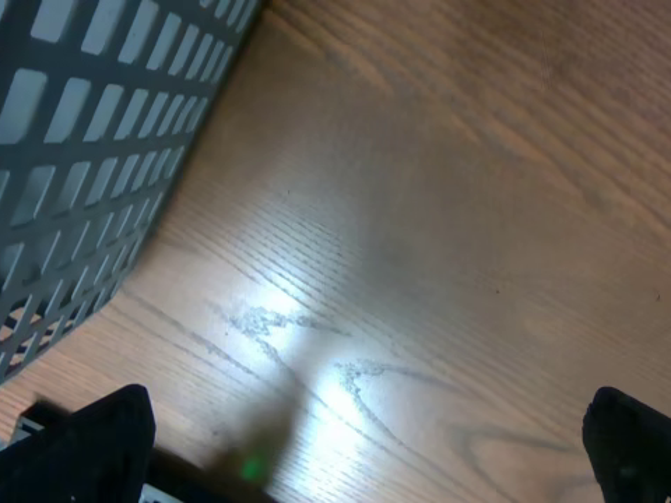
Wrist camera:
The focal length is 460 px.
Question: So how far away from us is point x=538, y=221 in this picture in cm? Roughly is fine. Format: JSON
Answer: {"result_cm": 34}

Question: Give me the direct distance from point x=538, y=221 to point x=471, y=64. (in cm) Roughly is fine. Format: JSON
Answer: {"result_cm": 13}

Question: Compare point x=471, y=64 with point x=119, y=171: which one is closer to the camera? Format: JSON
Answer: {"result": "point x=119, y=171"}

